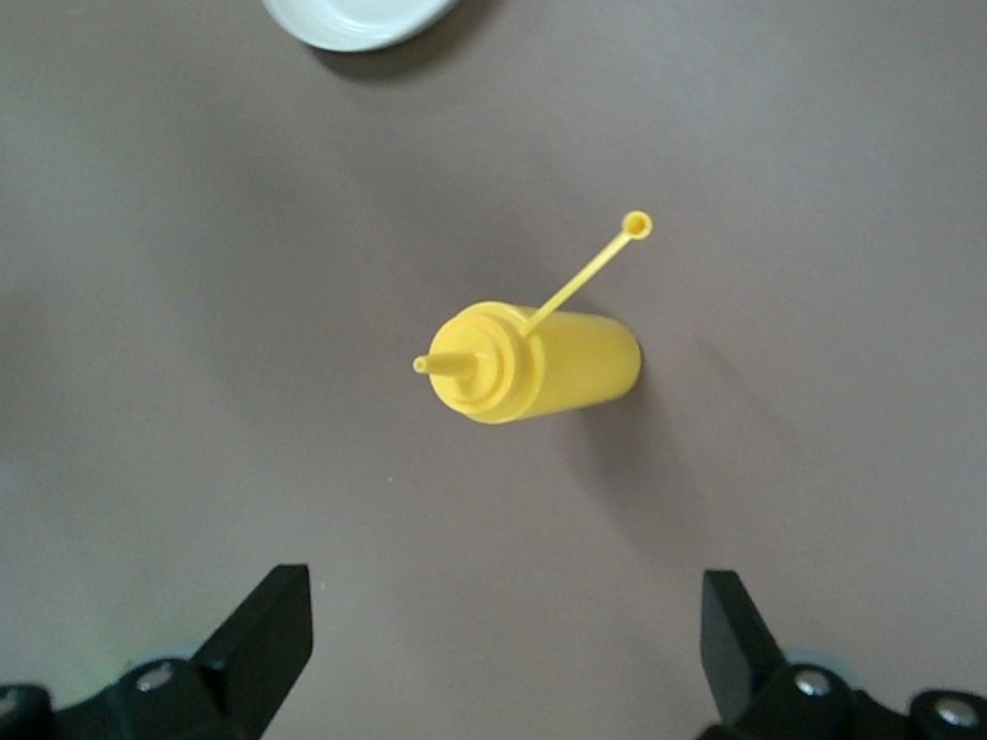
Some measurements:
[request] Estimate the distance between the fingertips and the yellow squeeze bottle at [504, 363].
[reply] ~3.8 in
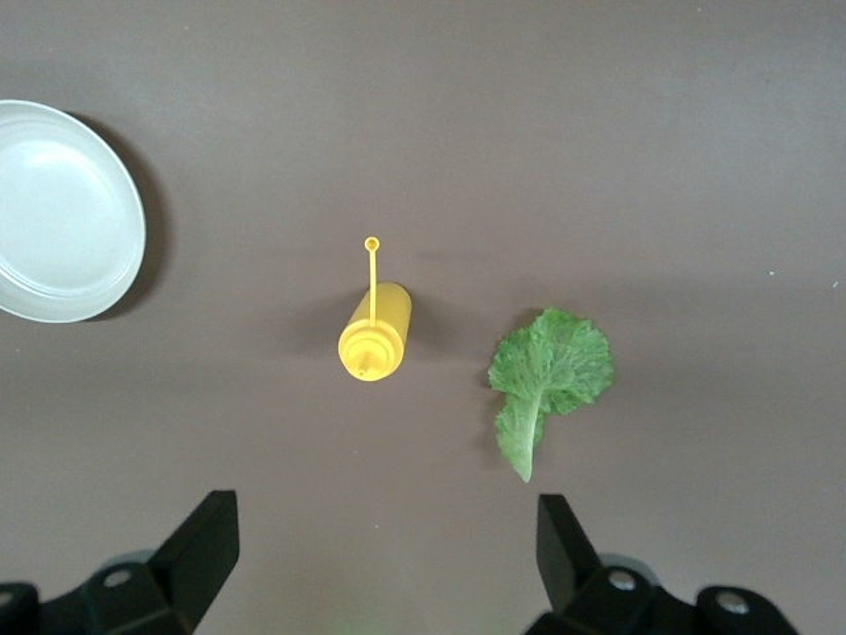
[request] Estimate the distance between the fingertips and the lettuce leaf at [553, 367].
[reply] ~14.3 in
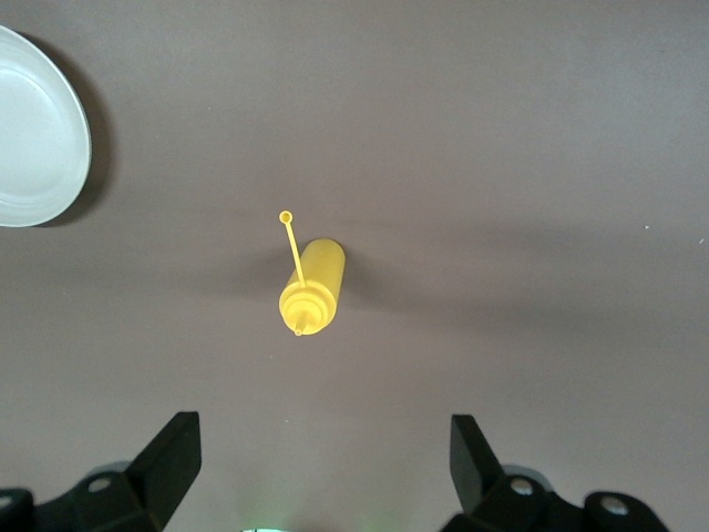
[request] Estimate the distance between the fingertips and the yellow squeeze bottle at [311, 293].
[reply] ~7.4 in
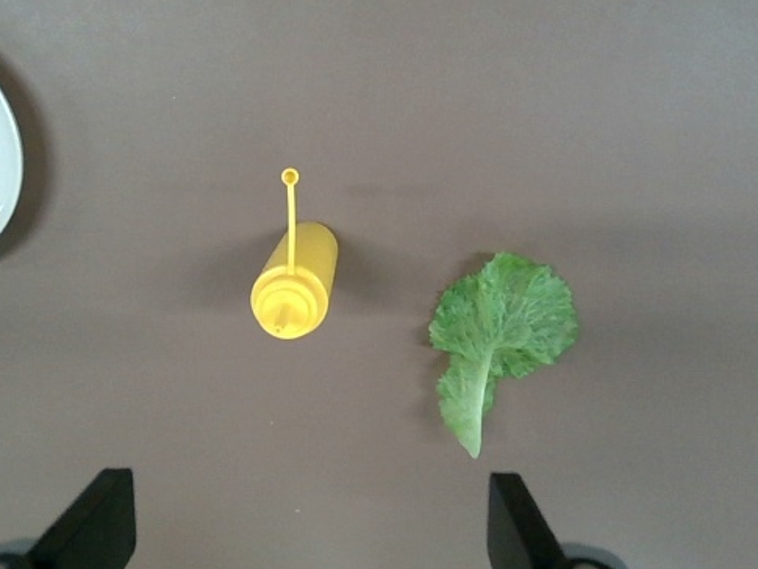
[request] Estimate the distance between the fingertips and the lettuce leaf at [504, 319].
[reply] ~14.3 in
